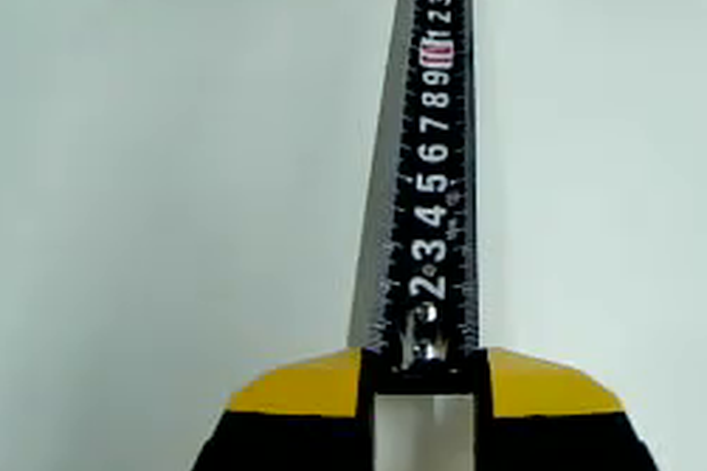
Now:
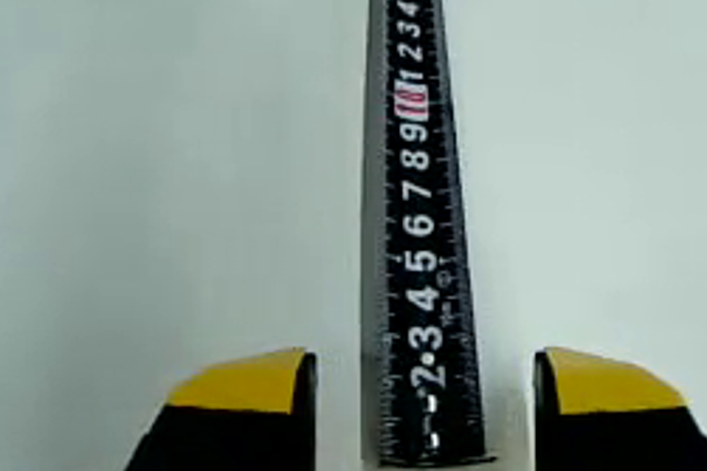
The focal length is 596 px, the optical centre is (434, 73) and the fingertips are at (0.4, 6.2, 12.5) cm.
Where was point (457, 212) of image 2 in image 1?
[471, 244]
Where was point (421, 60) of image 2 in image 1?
[447, 105]
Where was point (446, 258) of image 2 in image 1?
[456, 284]
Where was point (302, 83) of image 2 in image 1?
[336, 121]
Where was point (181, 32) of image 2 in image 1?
[214, 65]
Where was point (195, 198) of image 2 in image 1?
[215, 228]
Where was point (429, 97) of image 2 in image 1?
[452, 142]
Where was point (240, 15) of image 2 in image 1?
[273, 52]
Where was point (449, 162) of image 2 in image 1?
[465, 200]
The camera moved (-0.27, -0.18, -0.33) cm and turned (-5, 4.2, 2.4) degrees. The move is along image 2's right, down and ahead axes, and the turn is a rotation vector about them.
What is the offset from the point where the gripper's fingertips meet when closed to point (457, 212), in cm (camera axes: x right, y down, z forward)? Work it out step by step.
Same point in image 1: (471, 244)
Lens distortion: too large to triangulate
Estimated depth: about 15.3 cm
Right of the camera = (x - centre x) * depth / focal length = (457 - 434) * 15.3 / 596 = 0.6 cm
Down from the camera = (y - centre y) * depth / focal length = (212 - 73) * 15.3 / 596 = 3.6 cm
From the fingertips = (right, down, depth) - fingertips = (0.6, 3.6, 15.3) - (0.4, 6.2, 12.5) = (0.2, -2.6, 2.8) cm
Is that point where the fingertips would close? no
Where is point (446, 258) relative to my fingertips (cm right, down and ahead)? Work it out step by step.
Same point in image 1: (456, 284)
Lens distortion: too large to triangulate
Estimated depth: about 14.2 cm
Right of the camera = (x - centre x) * depth / focal length = (446 - 434) * 14.2 / 596 = 0.3 cm
Down from the camera = (y - centre y) * depth / focal length = (258 - 73) * 14.2 / 596 = 4.4 cm
From the fingertips = (right, down, depth) - fingertips = (0.3, 4.4, 14.2) - (0.4, 6.2, 12.5) = (-0.1, -1.8, 1.7) cm
Is that point where the fingertips would close? no
